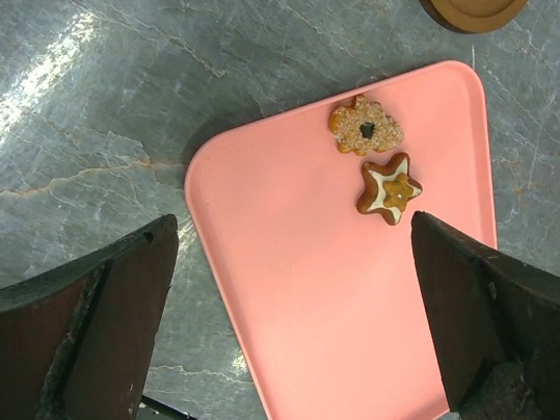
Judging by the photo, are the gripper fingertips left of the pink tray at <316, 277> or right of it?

Left.

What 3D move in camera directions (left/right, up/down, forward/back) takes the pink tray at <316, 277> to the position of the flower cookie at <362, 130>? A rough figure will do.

28 mm to the right / 101 mm up / 26 mm back.

